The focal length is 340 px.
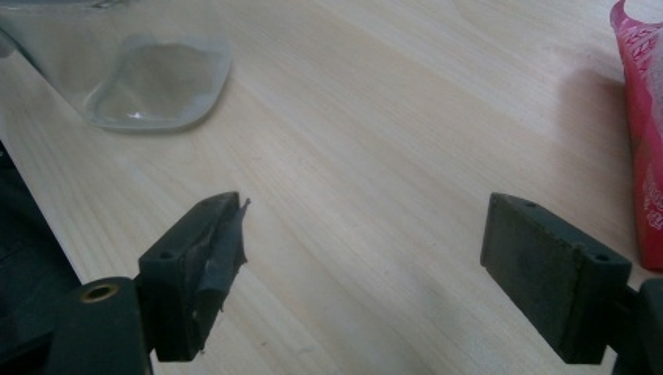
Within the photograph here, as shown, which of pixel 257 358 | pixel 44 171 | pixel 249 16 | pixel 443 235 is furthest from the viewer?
pixel 249 16

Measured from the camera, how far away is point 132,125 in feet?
0.562

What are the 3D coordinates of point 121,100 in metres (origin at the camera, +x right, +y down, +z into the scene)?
(-0.112, -0.047, 0.181)

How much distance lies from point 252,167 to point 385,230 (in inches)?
2.61

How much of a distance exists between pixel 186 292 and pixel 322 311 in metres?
0.069

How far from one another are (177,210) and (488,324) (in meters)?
0.130

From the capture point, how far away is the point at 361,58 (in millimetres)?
193

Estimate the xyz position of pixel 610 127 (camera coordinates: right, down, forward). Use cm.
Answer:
(13.5, -2.9, 16.3)

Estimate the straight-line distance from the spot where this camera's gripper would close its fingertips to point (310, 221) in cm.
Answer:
3.5

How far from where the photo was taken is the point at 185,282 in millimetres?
63

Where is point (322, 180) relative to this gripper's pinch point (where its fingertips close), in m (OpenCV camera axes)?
(-0.012, -0.010, 0.039)

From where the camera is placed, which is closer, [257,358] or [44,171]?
[257,358]

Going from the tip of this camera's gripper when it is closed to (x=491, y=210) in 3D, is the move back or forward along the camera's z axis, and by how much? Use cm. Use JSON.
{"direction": "back", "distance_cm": 1.8}

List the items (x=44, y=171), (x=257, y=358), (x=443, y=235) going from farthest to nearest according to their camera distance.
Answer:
(x=44, y=171)
(x=443, y=235)
(x=257, y=358)

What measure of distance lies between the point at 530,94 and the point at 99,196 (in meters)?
0.215

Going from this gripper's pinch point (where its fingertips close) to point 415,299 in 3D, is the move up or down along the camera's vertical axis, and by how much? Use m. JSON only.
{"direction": "down", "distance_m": 0.034}

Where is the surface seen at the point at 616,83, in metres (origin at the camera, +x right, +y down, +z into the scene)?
(0.151, -0.055, 0.178)

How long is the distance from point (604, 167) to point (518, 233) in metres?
0.104

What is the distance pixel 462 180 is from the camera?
0.150 m

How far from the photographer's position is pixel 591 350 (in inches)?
2.67

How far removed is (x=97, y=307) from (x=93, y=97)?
171mm

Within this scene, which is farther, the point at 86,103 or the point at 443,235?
the point at 86,103

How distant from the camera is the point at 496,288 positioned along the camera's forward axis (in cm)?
12.5

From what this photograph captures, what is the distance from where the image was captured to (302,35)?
206 millimetres

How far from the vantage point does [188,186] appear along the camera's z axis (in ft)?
0.498

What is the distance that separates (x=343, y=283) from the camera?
12.8 cm

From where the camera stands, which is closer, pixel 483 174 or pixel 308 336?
pixel 308 336
